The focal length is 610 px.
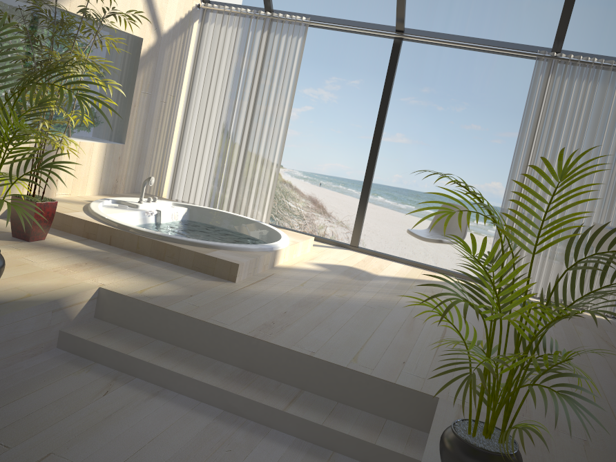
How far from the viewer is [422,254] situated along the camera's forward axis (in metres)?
16.0

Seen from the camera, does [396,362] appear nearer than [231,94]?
Yes

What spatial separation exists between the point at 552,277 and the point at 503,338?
1.65 meters

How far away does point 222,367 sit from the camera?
3.05 meters

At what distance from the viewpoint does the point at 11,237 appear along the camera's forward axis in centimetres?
389

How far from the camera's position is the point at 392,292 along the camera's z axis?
458cm

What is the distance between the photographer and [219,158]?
6.14 meters

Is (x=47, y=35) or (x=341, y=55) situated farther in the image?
(x=341, y=55)

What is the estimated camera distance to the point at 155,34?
550cm

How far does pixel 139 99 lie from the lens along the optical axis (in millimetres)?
5530

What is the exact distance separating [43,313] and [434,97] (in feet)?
45.5

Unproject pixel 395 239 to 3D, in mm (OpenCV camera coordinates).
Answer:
(2282, 226, 16119)

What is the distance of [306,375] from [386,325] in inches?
35.0

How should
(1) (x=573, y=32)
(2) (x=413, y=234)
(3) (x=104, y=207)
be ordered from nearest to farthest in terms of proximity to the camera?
(3) (x=104, y=207), (2) (x=413, y=234), (1) (x=573, y=32)

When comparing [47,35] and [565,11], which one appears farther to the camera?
[565,11]

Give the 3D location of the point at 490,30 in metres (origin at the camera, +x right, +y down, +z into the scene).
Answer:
(4.53, -4.98, 14.96)

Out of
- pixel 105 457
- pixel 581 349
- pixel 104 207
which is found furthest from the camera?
pixel 104 207

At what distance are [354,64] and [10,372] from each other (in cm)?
1390

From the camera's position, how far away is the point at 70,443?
2322 millimetres

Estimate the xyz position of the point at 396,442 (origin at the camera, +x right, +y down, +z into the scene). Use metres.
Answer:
(0.38, 0.89, 2.68)

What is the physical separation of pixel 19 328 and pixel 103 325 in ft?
1.69

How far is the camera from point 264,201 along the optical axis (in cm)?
609

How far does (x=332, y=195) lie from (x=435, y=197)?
2.65 m
